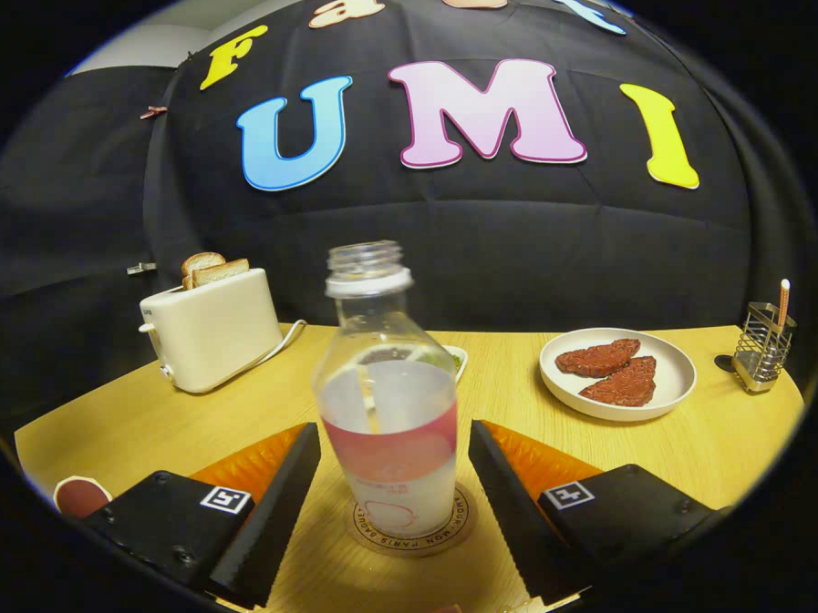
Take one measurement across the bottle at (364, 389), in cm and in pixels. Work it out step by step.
Physical size ≈ 5.4 cm
Endpoints: (313, 389), (456, 389)
Apparent size = 456 − 313 = 143 px
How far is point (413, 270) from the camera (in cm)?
54.3
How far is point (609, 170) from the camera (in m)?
0.38
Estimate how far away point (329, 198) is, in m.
0.55
